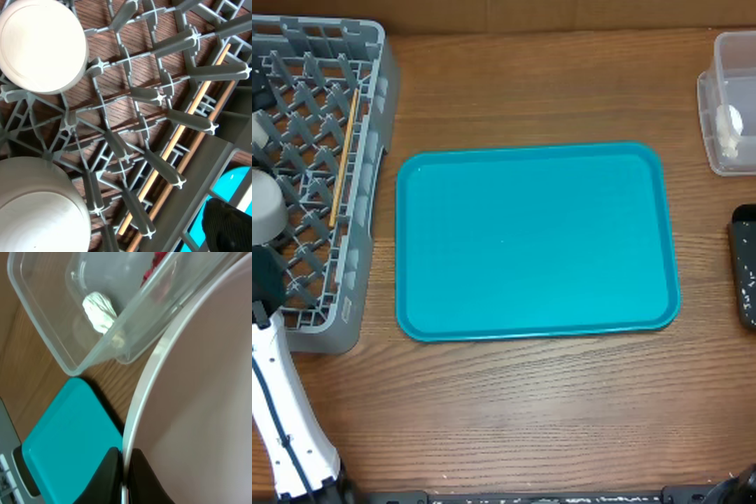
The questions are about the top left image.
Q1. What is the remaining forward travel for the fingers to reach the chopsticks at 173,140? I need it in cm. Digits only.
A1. 15.3

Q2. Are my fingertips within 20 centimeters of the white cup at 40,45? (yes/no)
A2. Yes

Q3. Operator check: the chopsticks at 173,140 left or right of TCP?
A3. right

